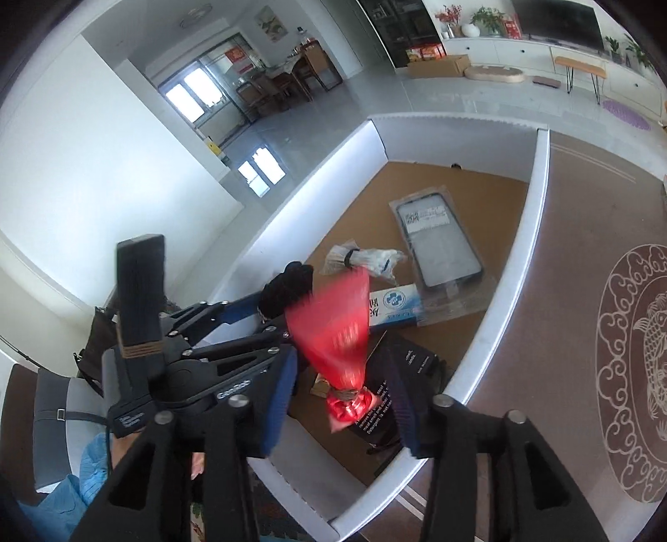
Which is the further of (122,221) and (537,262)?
(122,221)

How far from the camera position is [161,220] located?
1561 mm

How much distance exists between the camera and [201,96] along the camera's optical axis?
11.097ft

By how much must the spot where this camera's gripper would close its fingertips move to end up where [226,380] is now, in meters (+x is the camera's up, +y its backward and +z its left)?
(-0.018, -0.001, 0.065)

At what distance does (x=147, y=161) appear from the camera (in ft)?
4.072

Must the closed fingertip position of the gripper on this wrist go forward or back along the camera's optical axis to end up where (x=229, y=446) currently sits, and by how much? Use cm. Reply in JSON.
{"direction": "back", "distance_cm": 7.3}

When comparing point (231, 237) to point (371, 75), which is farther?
point (371, 75)

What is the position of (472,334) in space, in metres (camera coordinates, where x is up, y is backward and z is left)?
(-0.048, -0.225, -0.133)

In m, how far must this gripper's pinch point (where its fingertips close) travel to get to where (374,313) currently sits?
0.135

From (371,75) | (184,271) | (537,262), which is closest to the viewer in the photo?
(537,262)

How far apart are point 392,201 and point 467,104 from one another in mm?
1882

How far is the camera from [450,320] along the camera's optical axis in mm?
244

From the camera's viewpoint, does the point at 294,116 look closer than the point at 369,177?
No

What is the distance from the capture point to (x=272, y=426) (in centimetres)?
7.5

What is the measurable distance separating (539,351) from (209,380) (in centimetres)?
27.7

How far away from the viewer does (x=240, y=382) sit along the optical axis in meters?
0.132

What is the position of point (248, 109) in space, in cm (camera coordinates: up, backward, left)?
(330.8, -377.0, 167.2)

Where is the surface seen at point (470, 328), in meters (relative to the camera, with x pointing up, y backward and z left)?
(-0.042, -0.228, -0.132)

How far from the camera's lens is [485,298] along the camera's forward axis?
23.4 cm

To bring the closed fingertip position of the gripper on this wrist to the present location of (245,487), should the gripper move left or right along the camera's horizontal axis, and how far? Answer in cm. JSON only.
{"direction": "left", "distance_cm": 2.5}

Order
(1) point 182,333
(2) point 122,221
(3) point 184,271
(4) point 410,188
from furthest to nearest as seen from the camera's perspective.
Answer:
(3) point 184,271 → (2) point 122,221 → (4) point 410,188 → (1) point 182,333

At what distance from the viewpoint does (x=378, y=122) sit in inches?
14.51

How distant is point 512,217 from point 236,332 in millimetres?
397

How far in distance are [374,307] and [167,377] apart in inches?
7.84

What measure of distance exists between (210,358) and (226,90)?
5.434 metres

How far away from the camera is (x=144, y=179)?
1288 millimetres

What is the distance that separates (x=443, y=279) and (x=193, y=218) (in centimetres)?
202.4
